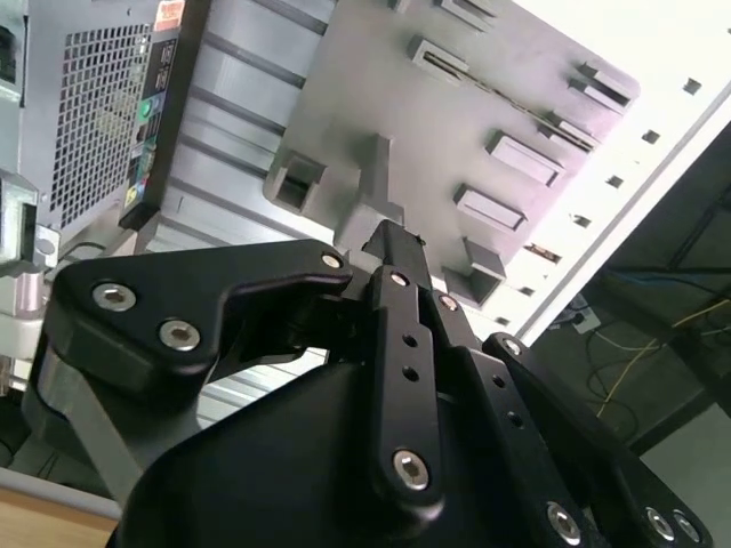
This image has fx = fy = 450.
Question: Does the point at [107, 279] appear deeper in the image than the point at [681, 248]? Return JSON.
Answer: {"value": false}

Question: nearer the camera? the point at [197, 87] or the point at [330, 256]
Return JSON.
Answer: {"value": "point at [330, 256]"}

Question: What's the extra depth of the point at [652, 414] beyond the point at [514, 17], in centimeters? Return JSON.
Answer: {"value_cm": 136.5}

